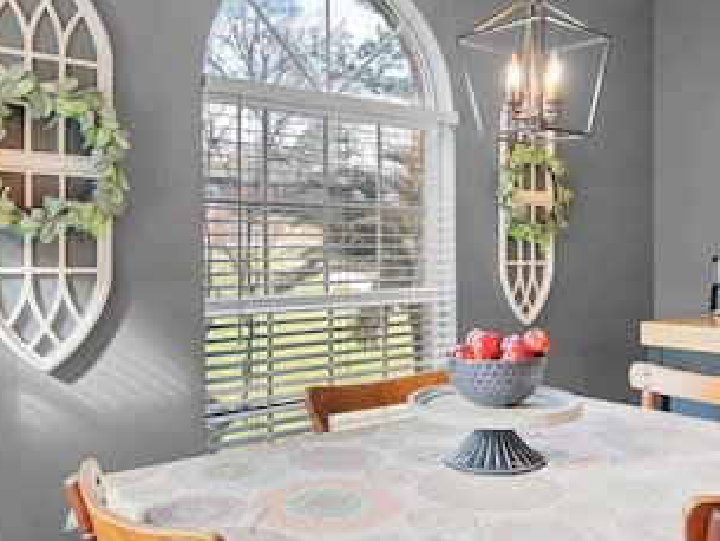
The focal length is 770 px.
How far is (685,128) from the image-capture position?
3.82 meters

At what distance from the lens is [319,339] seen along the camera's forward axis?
2.88 m

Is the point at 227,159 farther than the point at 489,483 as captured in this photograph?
Yes

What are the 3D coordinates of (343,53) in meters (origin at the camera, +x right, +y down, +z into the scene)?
(-0.05, -0.83, 2.95)

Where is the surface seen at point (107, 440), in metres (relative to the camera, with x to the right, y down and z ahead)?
(-0.72, 0.49, 2.34)

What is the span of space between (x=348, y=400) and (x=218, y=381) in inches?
27.0

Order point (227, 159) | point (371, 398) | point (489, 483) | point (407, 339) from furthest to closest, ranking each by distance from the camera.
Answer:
point (407, 339), point (227, 159), point (371, 398), point (489, 483)

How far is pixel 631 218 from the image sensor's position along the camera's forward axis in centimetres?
387

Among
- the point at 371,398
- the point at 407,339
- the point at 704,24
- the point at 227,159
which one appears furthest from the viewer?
the point at 704,24

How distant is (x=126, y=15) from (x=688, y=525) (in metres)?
2.07

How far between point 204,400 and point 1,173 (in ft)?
2.98

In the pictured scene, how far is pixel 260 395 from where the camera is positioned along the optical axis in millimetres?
2721

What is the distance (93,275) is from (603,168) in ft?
8.14

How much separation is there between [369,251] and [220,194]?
25.7 inches

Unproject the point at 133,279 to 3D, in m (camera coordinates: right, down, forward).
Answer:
(-0.66, 0.03, 2.37)

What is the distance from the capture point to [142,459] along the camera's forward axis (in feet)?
7.91

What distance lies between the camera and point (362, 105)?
2900 mm

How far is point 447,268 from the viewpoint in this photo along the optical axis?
10.4 ft

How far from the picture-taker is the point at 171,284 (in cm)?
245

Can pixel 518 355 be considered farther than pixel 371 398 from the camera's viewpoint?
No

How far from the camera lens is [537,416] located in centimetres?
151

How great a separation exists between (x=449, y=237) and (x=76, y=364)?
1.52m

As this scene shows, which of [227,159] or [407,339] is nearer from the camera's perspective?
[227,159]
